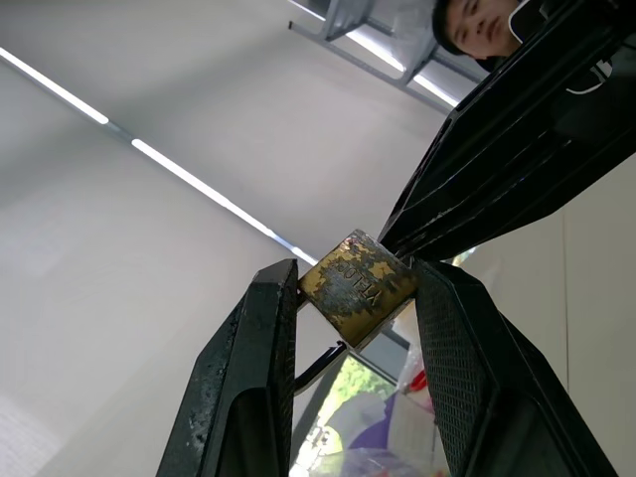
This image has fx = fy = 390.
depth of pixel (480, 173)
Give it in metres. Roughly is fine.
0.09 metres.
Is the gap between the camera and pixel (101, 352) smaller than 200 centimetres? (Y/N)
Y.
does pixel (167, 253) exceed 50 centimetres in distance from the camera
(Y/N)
Y.
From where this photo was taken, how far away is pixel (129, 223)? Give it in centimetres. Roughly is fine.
88 centimetres.
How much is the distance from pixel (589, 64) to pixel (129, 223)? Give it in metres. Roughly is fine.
0.94 metres.
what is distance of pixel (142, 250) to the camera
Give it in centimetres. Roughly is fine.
86 centimetres.
